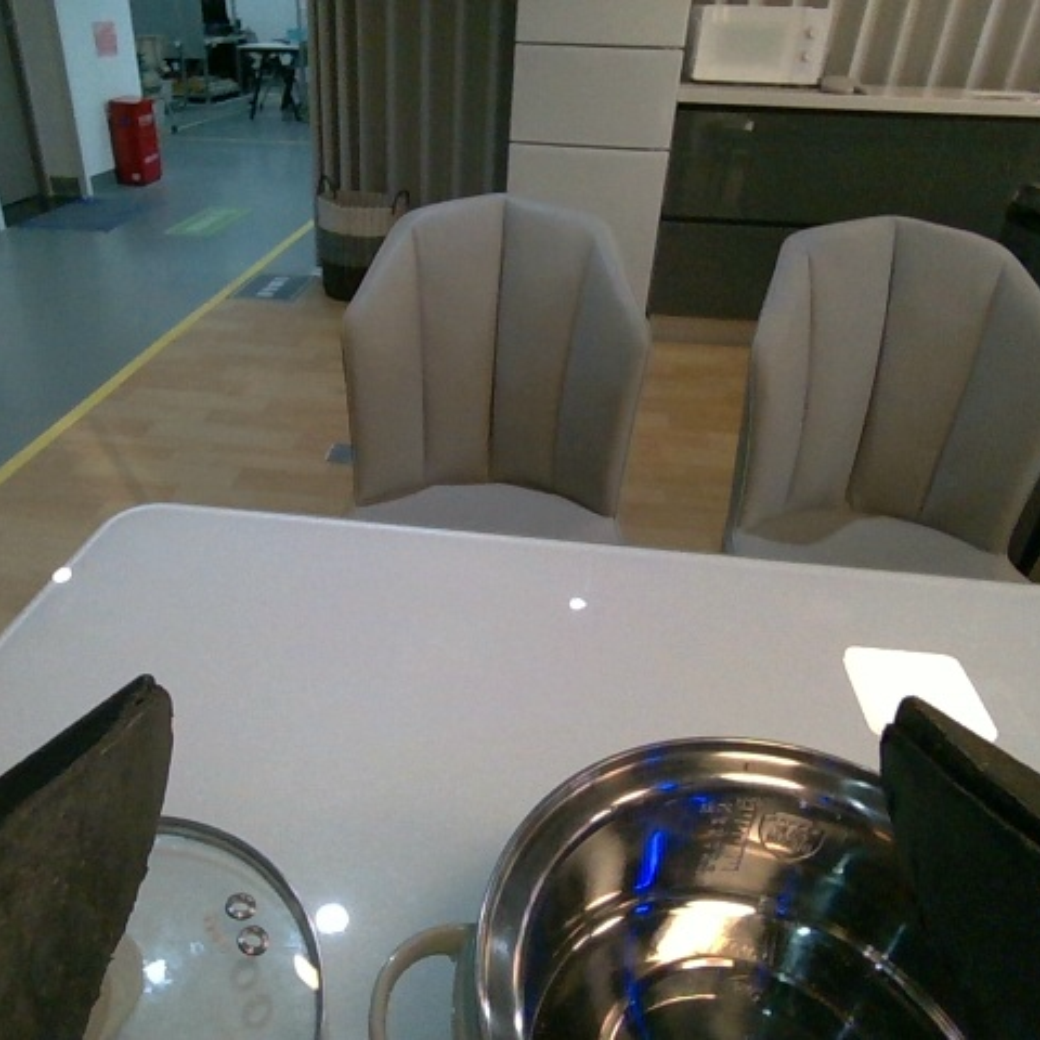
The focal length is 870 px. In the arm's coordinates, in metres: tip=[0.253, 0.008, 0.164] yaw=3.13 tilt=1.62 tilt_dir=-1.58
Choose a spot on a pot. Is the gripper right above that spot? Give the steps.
Pot: pixel (698, 887)
Where the gripper would land: below the image
Gap right in the image ~ 0.115 m
Gap up in the image ~ 0.200 m
Image right, in the arm's axes = (cos(yaw), sin(yaw)) = (cos(3.13), sin(3.13)) = (-1.000, 0.012)
Image up, in the arm's axes = (-sin(yaw), cos(yaw)) = (-0.012, -1.000)
Move = gap right * image right + gap up * image up = 0.115 * (-1.000, 0.012) + 0.200 * (-0.012, -1.000) = (-0.117, -0.199) m
Goal = tip + move = (0.253, 0.008) + (-0.117, -0.199) = (0.136, -0.191) m
Length of the move = sqrt((-0.117)**2 + (-0.199)**2) = 0.231 m
Lined up (within 0.02 m)? 0.231 >= 0.02, so no
